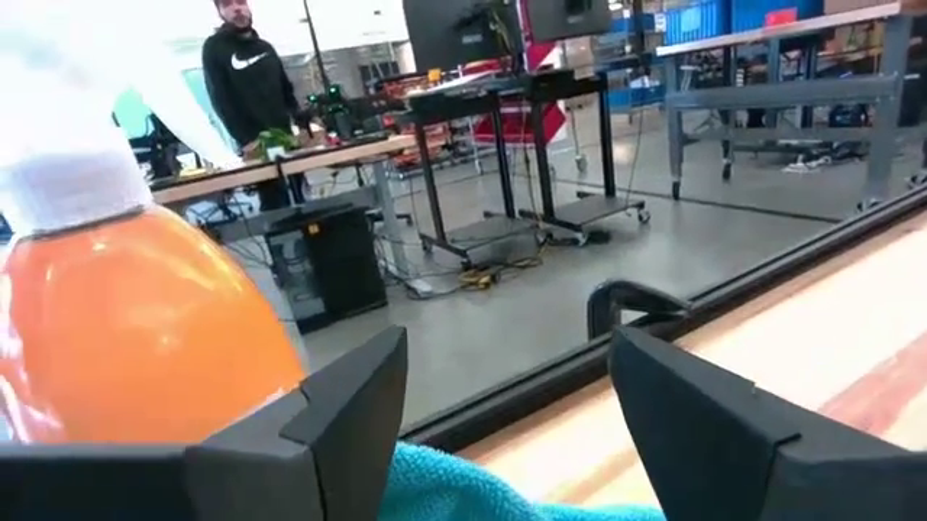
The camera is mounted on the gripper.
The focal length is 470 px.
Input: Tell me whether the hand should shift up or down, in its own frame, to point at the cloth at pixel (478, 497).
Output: Go down.
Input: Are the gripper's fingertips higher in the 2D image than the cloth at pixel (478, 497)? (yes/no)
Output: Yes.
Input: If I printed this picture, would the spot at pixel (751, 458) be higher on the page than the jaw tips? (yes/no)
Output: No.
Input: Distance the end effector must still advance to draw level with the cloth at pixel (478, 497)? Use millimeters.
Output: Close to 16 mm.
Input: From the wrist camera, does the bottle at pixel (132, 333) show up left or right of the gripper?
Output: The bottle at pixel (132, 333)? left.
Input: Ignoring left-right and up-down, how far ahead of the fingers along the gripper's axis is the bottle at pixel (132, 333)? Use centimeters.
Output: Still 1.2 cm.
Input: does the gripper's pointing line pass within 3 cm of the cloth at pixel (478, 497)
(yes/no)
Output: no
